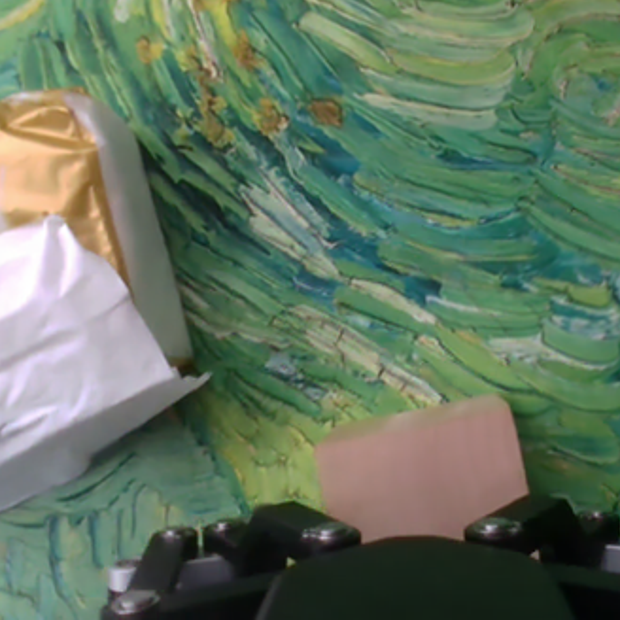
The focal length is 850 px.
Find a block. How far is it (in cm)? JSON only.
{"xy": [418, 469], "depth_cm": 24.9}
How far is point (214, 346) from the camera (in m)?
0.312
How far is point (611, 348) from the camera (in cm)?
31.1
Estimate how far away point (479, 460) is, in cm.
25.0
